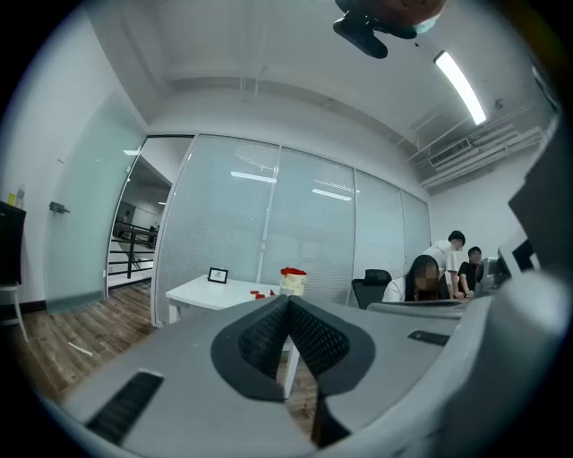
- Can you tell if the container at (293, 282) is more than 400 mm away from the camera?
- Yes
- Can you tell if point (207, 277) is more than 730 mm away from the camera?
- Yes
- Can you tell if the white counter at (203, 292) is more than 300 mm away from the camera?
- Yes
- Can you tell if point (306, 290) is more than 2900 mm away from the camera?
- No
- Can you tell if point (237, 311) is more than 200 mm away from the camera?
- No
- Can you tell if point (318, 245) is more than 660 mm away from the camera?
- Yes
